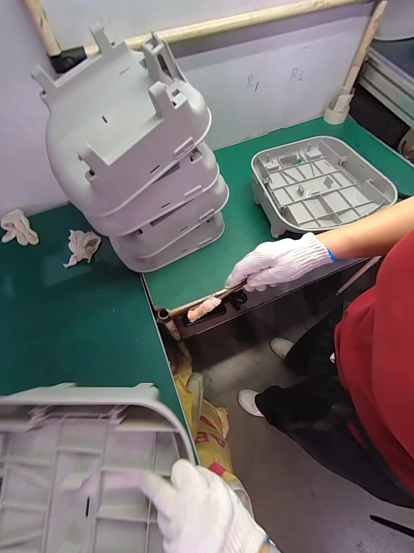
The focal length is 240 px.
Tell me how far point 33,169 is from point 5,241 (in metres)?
0.234

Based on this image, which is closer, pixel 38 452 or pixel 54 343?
pixel 38 452

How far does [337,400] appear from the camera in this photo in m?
0.344

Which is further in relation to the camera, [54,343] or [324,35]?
[324,35]

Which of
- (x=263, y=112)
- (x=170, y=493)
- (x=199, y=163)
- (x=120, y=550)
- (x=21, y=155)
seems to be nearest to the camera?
(x=170, y=493)

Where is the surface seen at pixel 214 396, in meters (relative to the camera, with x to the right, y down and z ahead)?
(0.036, 0.585, 1.164)

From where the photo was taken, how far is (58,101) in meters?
0.472

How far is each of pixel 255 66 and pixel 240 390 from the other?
1295mm

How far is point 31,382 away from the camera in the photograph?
1.798 ft

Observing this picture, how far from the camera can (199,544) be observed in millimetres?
243

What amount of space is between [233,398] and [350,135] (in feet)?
4.087

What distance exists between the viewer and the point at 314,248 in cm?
34.9

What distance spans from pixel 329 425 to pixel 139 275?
0.522 m

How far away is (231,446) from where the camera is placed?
1049mm

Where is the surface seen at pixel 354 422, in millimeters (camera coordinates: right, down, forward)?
(203, 200, 328)

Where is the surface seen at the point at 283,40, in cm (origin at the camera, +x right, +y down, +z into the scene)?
(21.9, -67.8, 67.4)

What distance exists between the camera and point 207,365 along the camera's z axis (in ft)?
4.019

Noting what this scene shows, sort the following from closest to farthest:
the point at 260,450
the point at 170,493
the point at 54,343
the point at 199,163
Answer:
the point at 170,493 < the point at 199,163 < the point at 54,343 < the point at 260,450

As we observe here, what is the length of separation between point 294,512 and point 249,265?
44.08 inches

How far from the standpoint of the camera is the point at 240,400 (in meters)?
1.158

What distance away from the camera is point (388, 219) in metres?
0.339

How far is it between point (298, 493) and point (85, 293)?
3.742 ft

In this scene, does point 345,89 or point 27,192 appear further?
point 345,89
